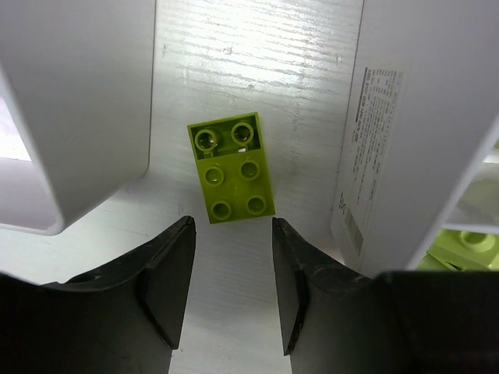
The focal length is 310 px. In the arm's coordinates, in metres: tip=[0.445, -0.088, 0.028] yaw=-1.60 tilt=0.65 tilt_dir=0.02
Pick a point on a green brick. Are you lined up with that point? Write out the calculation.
Green brick: at (228, 144)
Where the gripper would land if lowered straight down: (232, 224)
Gap right in the picture ≈ -0.002 m
Gap up in the picture ≈ 0.039 m
Picture right, in the arm's axes = (cos(yaw), sin(yaw)) = (cos(-1.60), sin(-1.60)) = (-0.029, -1.000)
Picture up, in the arm's axes = (-sin(yaw), cos(yaw)) = (1.000, -0.029)
Move = gap right · picture right + gap up · picture up = -0.002 · (-0.029, -1.000) + 0.039 · (1.000, -0.029) = (0.039, 0.001) m
Goal = tip + move = (0.445, -0.088) + (0.039, 0.001) = (0.484, -0.087) m
Length of the move = √(0.039² + 0.001²) = 0.039 m
Lined up (within 0.02 m)? 0.039 ≥ 0.02, so no
